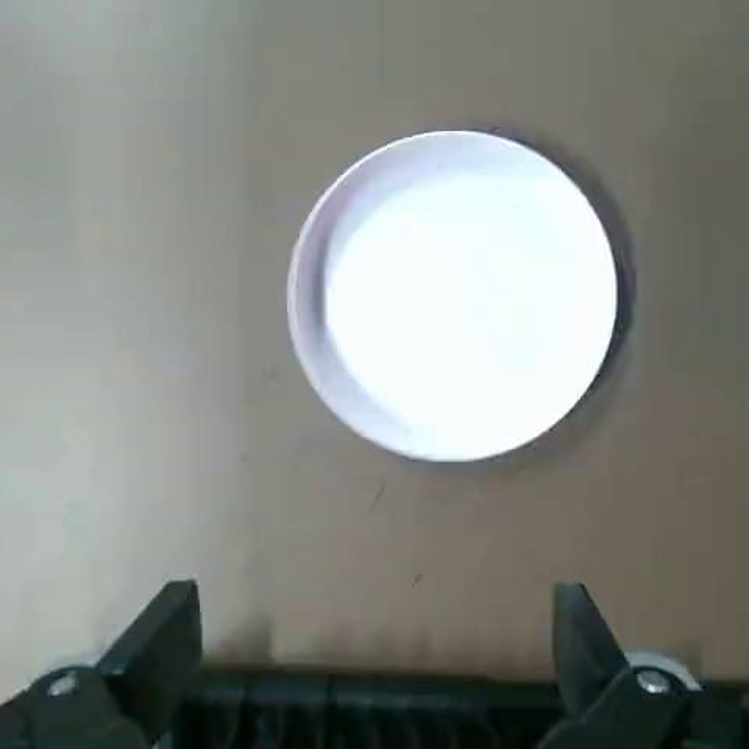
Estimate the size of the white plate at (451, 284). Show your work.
Actual size ≈ 18.8 cm
Edge pixels: (451, 131), (451, 459)
Apparent size = 459 - 131 = 328 px
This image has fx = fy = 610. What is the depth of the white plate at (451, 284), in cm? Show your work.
Depth = focal length × actual size / apparent size = 610 × 18.8 / 328 = 35.0 cm
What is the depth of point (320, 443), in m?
0.37
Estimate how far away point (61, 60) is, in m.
0.35
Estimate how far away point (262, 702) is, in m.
0.36
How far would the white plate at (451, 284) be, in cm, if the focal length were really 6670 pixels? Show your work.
Depth = focal length × actual size / apparent size = 6670 × 18.8 / 328 = 382.3 cm
